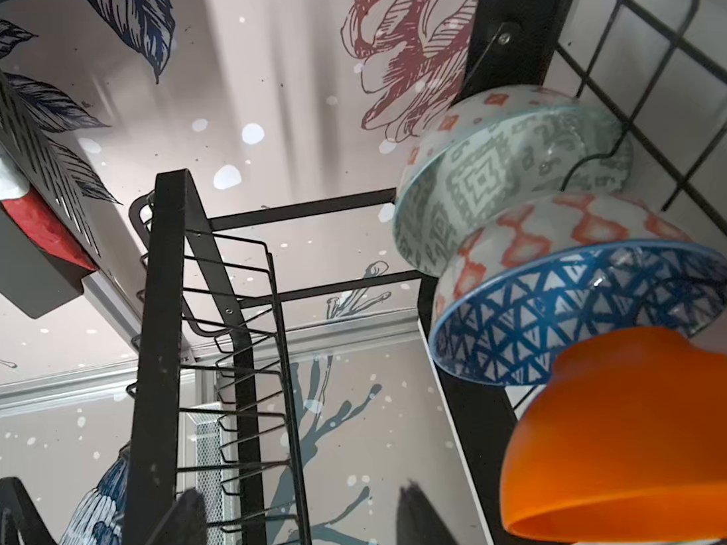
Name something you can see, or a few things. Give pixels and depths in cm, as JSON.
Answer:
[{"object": "orange bowl", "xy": [665, 435], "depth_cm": 14.1}, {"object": "dark blue bowl", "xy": [582, 306], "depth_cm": 25.7}, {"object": "dish rack", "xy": [158, 313], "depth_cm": 18.8}, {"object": "grey-green bowl", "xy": [493, 174], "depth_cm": 27.5}]

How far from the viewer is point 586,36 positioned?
231 mm

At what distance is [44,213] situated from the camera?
0.234m

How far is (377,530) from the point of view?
64.1cm

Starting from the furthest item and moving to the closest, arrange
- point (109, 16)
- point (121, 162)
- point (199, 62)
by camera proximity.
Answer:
point (121, 162) > point (199, 62) > point (109, 16)

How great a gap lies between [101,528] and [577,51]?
763 millimetres

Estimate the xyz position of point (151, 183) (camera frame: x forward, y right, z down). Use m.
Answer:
(0.443, -0.226, -0.089)

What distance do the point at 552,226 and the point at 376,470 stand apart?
1.911 ft

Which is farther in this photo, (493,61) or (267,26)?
(267,26)

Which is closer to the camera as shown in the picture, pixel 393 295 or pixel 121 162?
pixel 121 162

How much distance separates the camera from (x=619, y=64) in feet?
0.710

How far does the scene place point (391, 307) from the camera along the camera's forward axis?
0.755 meters

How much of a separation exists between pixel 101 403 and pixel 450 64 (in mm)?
697

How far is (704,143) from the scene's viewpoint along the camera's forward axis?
0.190 metres

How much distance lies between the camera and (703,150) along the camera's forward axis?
191 mm

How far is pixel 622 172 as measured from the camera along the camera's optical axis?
0.236 metres

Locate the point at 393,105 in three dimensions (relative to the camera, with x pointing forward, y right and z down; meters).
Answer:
(0.437, 0.025, -0.152)

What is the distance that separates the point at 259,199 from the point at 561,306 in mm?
341
